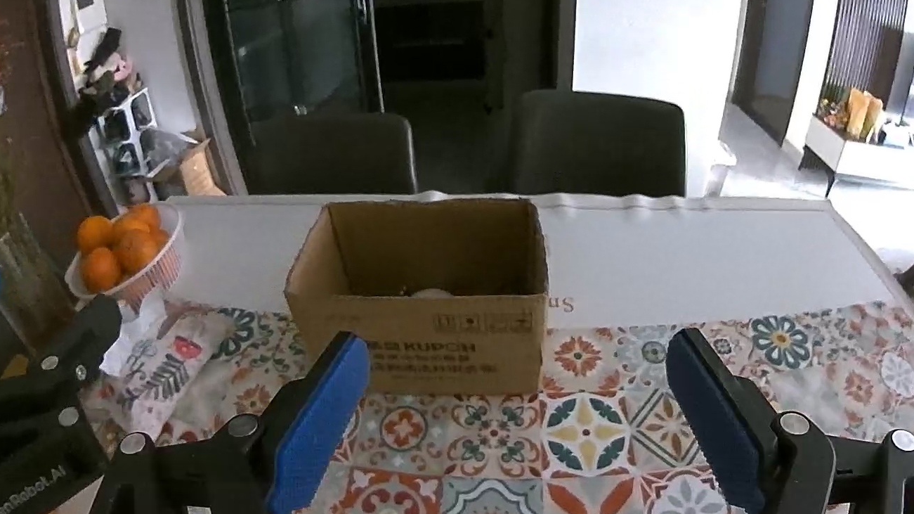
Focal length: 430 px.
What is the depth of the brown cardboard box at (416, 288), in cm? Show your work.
Real size ~ 20.2 cm
Edge pixels: (416, 202), (416, 393)
Size in the image = 393 - 202 = 191 px
Distance = focal length * real size / size in the image = 430 * 20.2 / 191 = 45.5 cm
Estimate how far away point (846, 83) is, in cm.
208.4
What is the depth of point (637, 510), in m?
0.319
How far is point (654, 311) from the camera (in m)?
0.525
